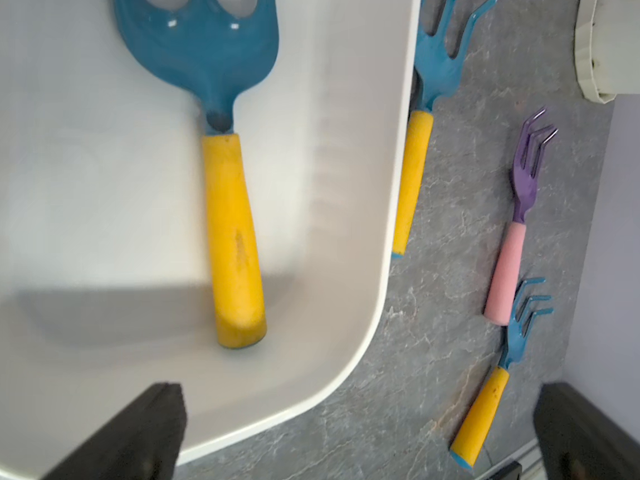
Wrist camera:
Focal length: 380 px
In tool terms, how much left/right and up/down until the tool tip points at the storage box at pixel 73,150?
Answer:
Left 5 in; up 1 in
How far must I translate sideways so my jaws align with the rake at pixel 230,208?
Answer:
Left 2 in
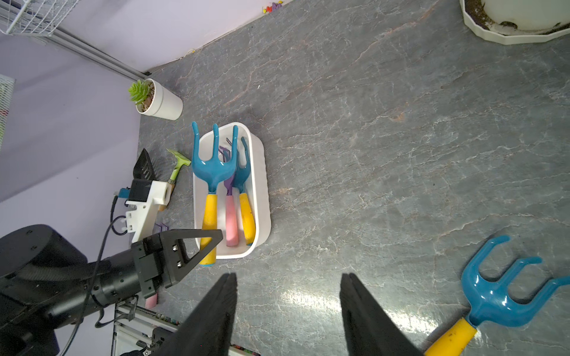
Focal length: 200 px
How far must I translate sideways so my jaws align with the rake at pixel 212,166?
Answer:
Left 5 in
